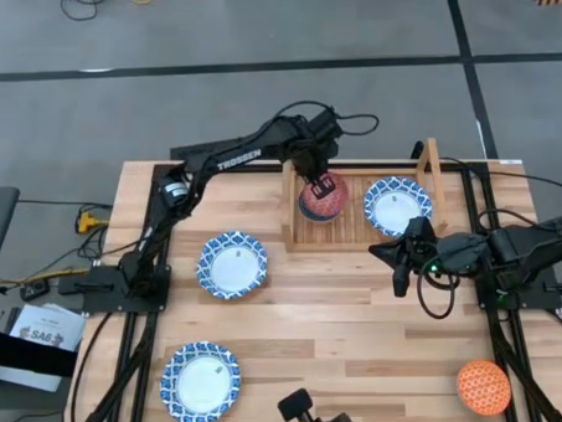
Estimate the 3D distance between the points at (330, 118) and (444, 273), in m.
0.393
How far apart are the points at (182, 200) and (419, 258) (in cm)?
46.2
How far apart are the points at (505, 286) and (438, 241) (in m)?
0.290
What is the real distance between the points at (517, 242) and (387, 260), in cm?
23.1
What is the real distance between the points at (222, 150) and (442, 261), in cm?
46.1
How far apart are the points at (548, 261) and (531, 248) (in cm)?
20.5
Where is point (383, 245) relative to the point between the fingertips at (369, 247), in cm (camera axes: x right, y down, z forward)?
2.8, -0.6, -1.2
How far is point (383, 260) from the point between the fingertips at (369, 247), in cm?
4.2
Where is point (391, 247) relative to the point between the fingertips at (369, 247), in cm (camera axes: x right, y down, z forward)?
4.3, -0.1, -1.4
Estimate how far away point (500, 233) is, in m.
0.689
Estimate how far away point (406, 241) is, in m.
0.770
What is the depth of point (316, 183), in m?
0.947
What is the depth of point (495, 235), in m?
0.691
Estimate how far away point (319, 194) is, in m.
0.941
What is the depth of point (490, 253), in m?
0.670
